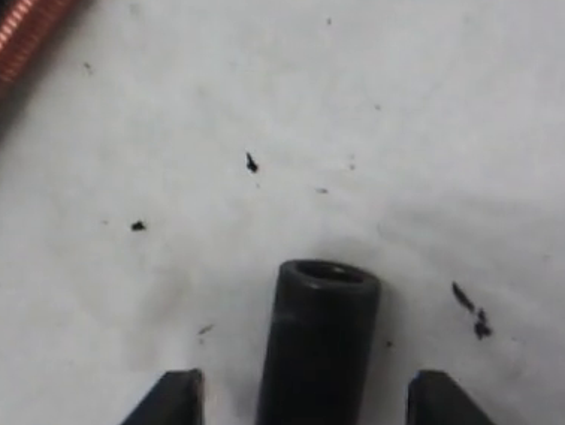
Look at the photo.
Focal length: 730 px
[request] Let me know the depth of point (27, 193). Give it in m.
[reply] 0.136
[request] Let me know the depth of point (337, 376). Give it in m.
[reply] 0.117
[request] Let me know the depth of point (514, 367). Give it in m.
[reply] 0.121
[request] Let me know the depth of point (88, 112). Give it in m.
[reply] 0.131
[request] Let me know the depth of point (189, 69). Give it in m.
[reply] 0.126
[request] Let me know the depth of point (126, 96). Give it in m.
[reply] 0.129
